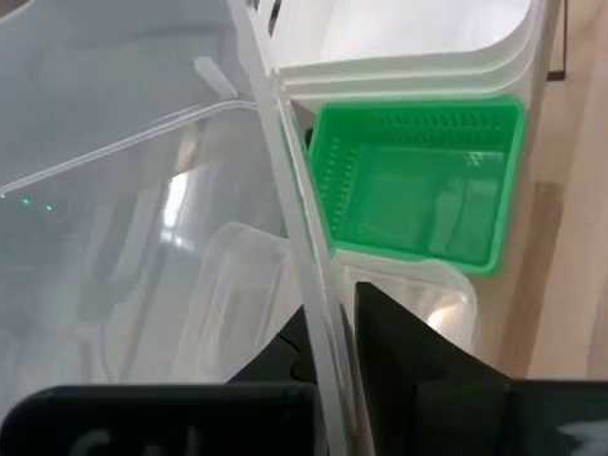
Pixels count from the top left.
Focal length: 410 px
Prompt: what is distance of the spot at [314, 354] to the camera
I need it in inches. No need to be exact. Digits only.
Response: 3

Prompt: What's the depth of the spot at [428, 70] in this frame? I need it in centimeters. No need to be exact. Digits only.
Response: 26

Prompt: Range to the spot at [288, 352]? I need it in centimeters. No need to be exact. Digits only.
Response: 7

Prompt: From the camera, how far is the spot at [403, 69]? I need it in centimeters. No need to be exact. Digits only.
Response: 27

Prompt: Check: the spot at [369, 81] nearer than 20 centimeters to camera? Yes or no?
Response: No.

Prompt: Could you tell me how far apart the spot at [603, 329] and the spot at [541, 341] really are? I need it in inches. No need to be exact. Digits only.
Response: 2

